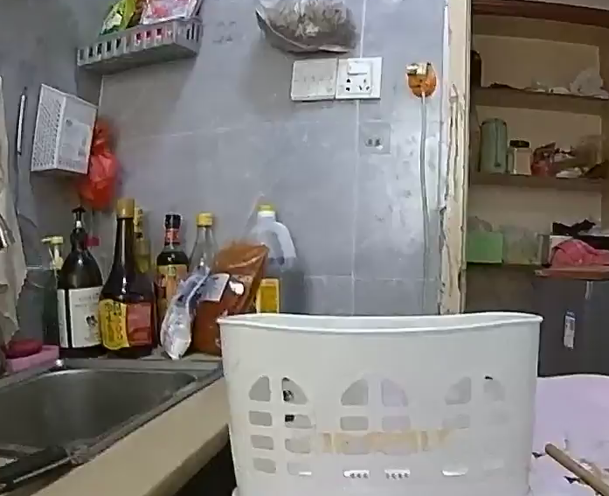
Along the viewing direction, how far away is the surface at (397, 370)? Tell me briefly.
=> The surface at (397, 370) sits 26.3 cm from the camera.
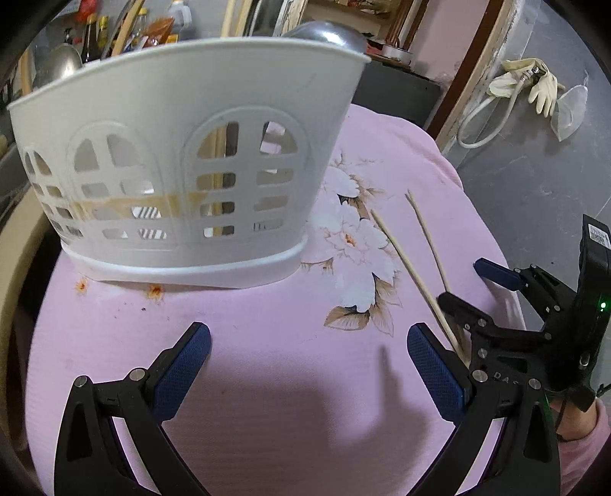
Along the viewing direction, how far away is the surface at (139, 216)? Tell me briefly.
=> The surface at (139, 216) sits 8.1 cm from the camera.
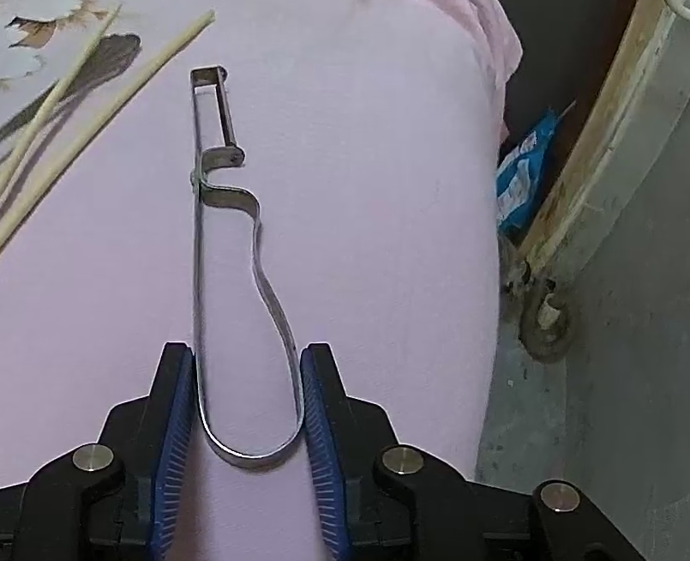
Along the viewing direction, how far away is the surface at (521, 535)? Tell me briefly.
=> The surface at (521, 535) sits 7.4 cm from the camera.
